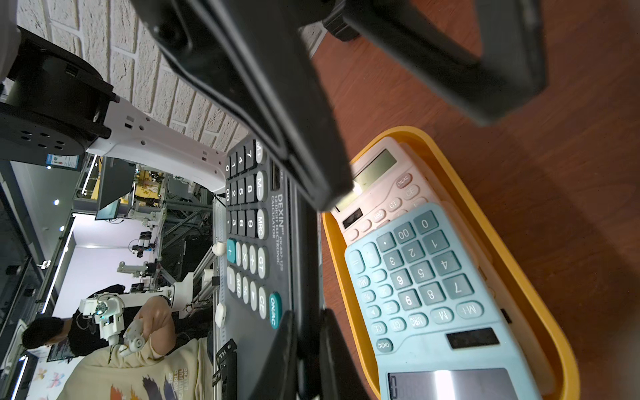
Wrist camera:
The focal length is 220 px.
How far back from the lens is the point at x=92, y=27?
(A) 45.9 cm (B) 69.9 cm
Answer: (A)
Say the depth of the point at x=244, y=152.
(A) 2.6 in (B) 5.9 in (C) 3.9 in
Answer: (B)
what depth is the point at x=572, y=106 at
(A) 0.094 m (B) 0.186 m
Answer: (B)
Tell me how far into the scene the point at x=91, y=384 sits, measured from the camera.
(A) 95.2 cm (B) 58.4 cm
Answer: (A)
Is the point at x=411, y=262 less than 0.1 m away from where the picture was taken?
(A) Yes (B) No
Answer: (B)
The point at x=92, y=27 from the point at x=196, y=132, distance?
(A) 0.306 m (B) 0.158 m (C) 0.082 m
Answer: (A)
